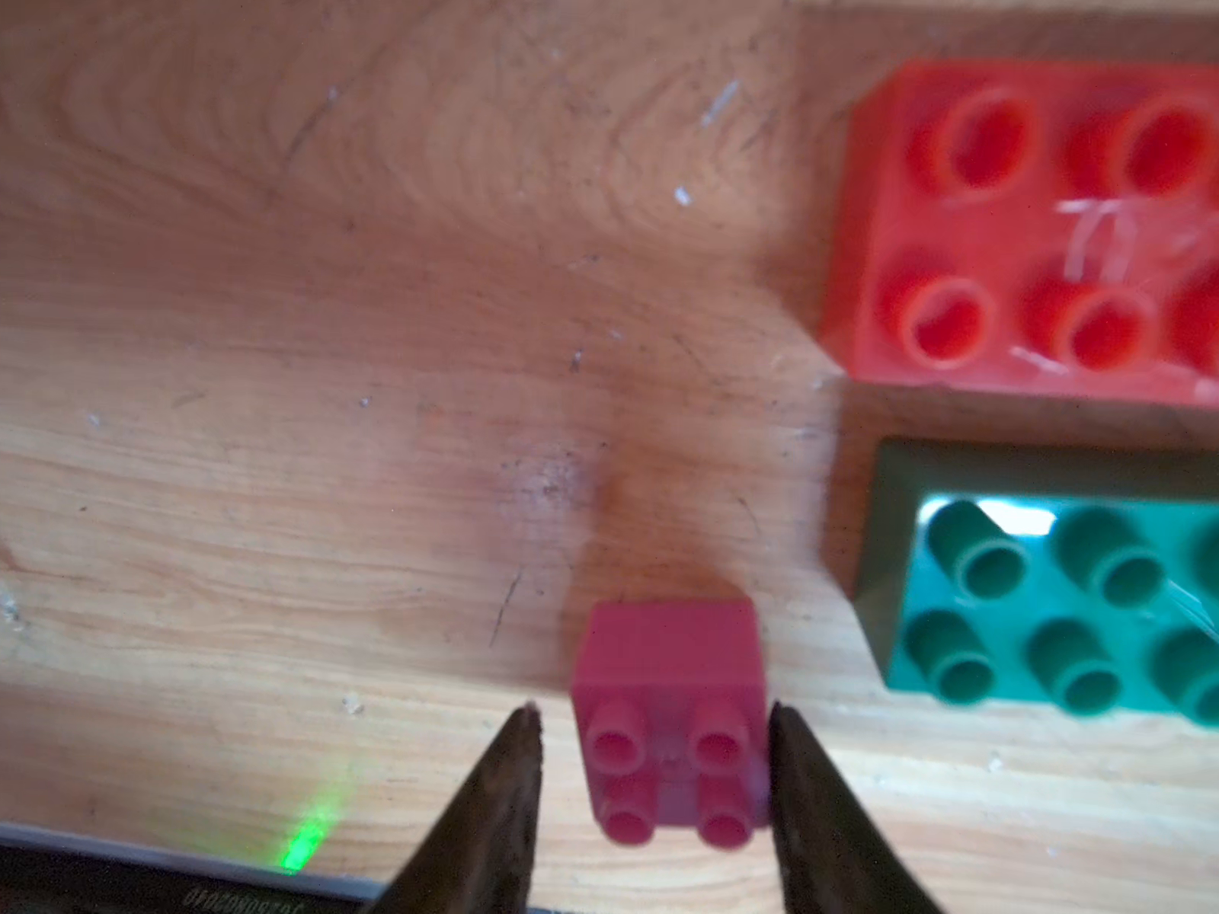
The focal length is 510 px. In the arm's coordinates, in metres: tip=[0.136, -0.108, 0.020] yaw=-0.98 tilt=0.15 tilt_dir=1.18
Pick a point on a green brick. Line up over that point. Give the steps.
Green brick: pixel (1122, 602)
Spot straight below the gripper: (643, 731)
Error right in the image ≈ 0.064 m
Error up in the image ≈ 0.038 m
Image right, in the arm's axes = (cos(yaw), sin(yaw)) = (cos(-0.98), sin(-0.98)) = (0.557, -0.830)
Image up, in the arm's axes = (-sin(yaw), cos(yaw)) = (0.830, 0.557)
Move = error right × image right + error up × image up = 0.064 × (0.557, -0.830) + 0.038 × (0.830, 0.557) = (0.067, -0.032) m
Goal = tip + move = (0.136, -0.108) + (0.067, -0.032) = (0.203, -0.140) m
Length of the move = √(0.067² + (-0.032)²) = 0.074 m
Lined up to begin with (within 0.02 m)? 0.074 ≥ 0.02, so no
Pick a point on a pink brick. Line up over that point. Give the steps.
Pink brick: pixel (670, 672)
Spot straight below the gripper: (643, 731)
Error right in the image ≈ 0.005 m
Error up in the image ≈ 0.018 m
Image right, in the arm's axes = (cos(yaw), sin(yaw)) = (cos(-0.98), sin(-0.98)) = (0.557, -0.830)
Image up, in the arm's axes = (-sin(yaw), cos(yaw)) = (0.830, 0.557)
Move = error right × image right + error up × image up = 0.005 × (0.557, -0.830) + 0.018 × (0.830, 0.557) = (0.018, 0.006) m
Goal = tip + move = (0.136, -0.108) + (0.018, 0.006) = (0.154, -0.102) m
Length of the move = √(0.018² + 0.006²) = 0.019 m
Lined up to begin with (within 0.02 m)? 0.019 < 0.02, so yes
